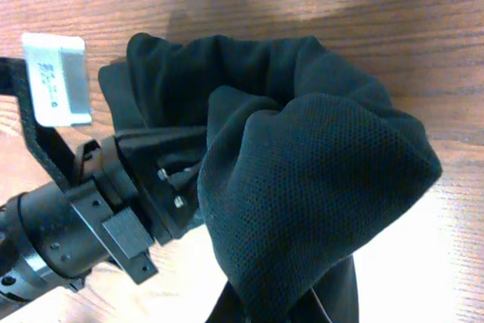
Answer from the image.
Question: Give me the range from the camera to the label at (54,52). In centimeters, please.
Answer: 14.1 centimeters, roughly.

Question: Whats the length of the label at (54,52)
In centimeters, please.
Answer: I'd guess 4.1 centimeters.

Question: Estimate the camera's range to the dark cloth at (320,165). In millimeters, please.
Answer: About 86 millimeters.

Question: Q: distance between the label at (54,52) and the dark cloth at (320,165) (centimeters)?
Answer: My estimate is 13.6 centimeters.

